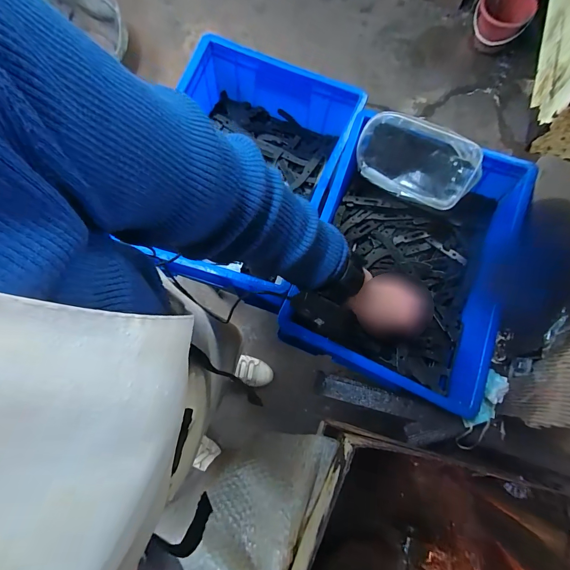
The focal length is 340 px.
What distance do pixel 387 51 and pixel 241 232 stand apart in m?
1.845

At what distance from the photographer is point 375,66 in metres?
1.722

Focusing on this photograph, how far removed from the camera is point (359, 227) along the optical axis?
1.949 ft

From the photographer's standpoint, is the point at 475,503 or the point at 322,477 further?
the point at 475,503

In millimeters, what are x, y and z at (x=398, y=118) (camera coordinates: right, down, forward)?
(183, -262, 542)

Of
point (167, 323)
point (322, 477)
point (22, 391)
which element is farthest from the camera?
point (322, 477)

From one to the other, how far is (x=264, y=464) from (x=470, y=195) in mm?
582

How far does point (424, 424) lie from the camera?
1.607ft

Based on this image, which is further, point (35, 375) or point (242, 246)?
point (242, 246)

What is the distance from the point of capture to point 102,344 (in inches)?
6.30

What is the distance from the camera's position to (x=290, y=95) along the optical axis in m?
0.651

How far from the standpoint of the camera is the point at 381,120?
21.75 inches

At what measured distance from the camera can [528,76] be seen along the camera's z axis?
1550 millimetres

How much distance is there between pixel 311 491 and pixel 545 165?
1.939 feet

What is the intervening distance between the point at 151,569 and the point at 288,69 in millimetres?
1420

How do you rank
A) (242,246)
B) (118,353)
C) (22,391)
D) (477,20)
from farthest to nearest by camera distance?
(477,20) > (242,246) > (118,353) > (22,391)

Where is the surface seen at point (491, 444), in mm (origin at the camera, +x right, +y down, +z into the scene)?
(307, 236, 475)

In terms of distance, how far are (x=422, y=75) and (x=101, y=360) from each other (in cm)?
198.3

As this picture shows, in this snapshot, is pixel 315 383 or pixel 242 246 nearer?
pixel 242 246

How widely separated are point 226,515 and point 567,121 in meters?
0.591

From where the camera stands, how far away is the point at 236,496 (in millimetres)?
501

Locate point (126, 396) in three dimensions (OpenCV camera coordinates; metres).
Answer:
(-0.077, 0.055, 0.168)

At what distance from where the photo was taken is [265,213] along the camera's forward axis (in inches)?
11.51
